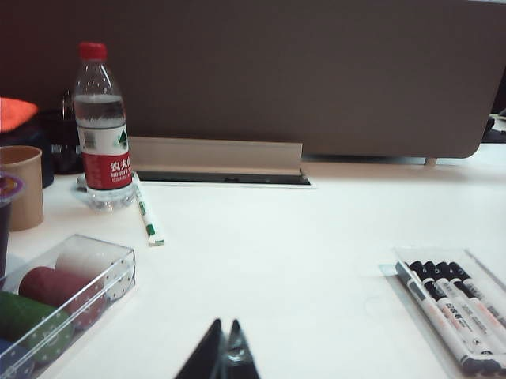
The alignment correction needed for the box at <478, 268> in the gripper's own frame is 261 millimetres right and 203 millimetres down.
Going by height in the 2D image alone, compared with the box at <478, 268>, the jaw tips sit lower.
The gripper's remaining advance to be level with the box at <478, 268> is 261 millimetres.
